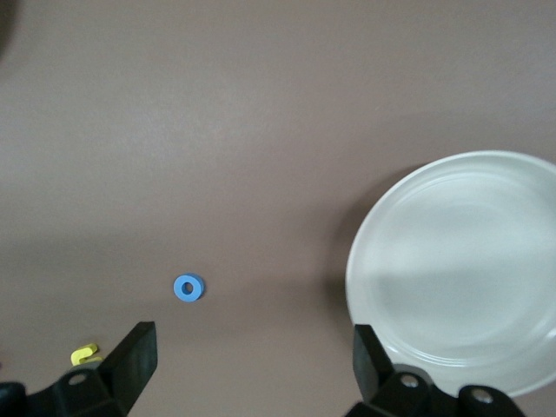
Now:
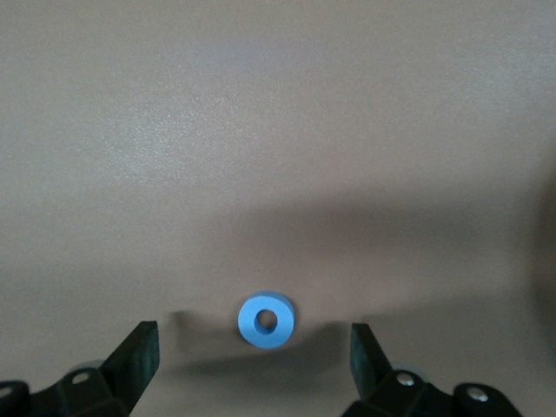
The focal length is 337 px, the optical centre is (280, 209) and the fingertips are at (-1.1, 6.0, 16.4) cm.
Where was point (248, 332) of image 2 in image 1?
[178, 292]
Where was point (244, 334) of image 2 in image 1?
[176, 293]
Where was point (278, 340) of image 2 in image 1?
[192, 297]
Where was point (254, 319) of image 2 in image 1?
[182, 286]
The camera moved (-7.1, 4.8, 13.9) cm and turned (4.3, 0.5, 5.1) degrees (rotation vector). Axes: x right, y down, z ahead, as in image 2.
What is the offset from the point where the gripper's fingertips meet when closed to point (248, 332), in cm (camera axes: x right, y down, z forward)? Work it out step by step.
Same point in image 1: (178, 292)
Lens distortion: small
Corrected for the turn = (178, 292) rotated by (-4.3, -0.5, -5.1) degrees = (182, 329)
Disparity in x = 182 - 248 = -66 px
Pixels from centre = 182 - 280 = -98 px
Depth = (focal length * move right - pixels from centre * move ahead) / disparity = (337 * (-7.1) - (-98) * 13.9) / (-66) = (-2392.7 - (-1362.2)) / (-66) = -1030.5 / (-66) = 15.6 cm
Right of the camera = (x - centre x) * depth / focal length = (248 - 280) * 15.6 / 337 = -1.5 cm
Down from the camera = (y - centre y) * depth / focal length = (332 - 209) * 15.6 / 337 = 5.7 cm
Offset = (right, down, depth) - fingertips = (-1.5, 5.7, 15.6) - (-1.1, 6.0, 16.4) = (-0.4, -0.3, -0.8) cm
Is that point where the fingertips would close? yes
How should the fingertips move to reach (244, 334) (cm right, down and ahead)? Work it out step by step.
Same point in image 1: (176, 293)
Lens distortion: small
Corrected for the turn = (176, 293) rotated by (-4.3, -0.5, -5.1) degrees = (180, 330)
Disparity in x = 180 - 244 = -64 px
Pixels from centre = 180 - 280 = -100 px
Depth = (focal length * move right - pixels from centre * move ahead) / disparity = (337 * (-7.1) - (-100) * 13.9) / (-64) = (-2392.7 - (-1390)) / (-64) = -1002.7 / (-64) = 15.7 cm
Right of the camera = (x - centre x) * depth / focal length = (244 - 280) * 15.7 / 337 = -1.7 cm
Down from the camera = (y - centre y) * depth / focal length = (334 - 209) * 15.7 / 337 = 5.8 cm
Offset = (right, down, depth) - fingertips = (-1.7, 5.8, 15.7) - (-1.1, 6.0, 16.4) = (-0.6, -0.2, -0.7) cm
Is that point where the fingertips would close? yes
